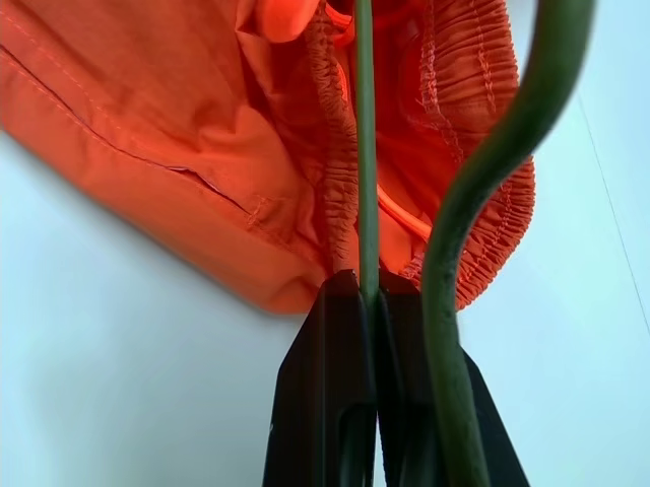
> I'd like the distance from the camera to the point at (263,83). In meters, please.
About 0.138 meters
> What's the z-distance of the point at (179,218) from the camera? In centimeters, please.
About 12.8 centimeters
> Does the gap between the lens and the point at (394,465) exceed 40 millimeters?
Yes
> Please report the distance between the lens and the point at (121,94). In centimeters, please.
About 13.3 centimeters
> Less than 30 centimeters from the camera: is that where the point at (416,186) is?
Yes
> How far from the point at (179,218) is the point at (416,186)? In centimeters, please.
About 9.1 centimeters
